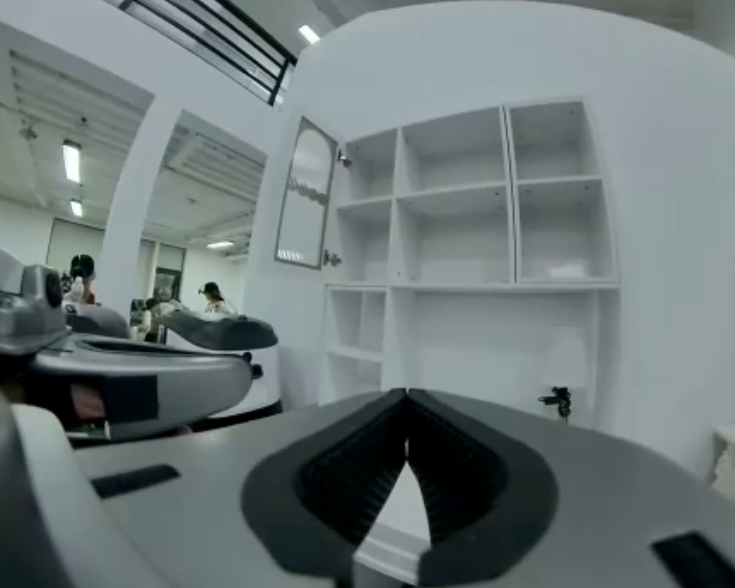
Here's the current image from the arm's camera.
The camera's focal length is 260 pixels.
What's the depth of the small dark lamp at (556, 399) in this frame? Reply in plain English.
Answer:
Roughly 0.689 m from the viewpoint.
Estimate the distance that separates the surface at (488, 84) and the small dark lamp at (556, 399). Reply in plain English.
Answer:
Roughly 1.425 m.
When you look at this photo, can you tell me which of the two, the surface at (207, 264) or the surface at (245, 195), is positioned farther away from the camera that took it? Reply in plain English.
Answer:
The surface at (207, 264).
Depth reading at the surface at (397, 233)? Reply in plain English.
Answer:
I'd say 0.934 m.
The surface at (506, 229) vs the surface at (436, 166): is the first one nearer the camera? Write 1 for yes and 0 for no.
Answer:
1
